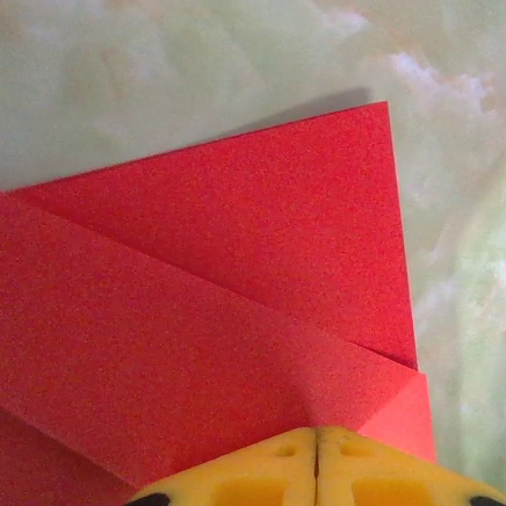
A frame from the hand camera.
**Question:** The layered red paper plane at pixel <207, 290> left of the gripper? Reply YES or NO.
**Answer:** YES

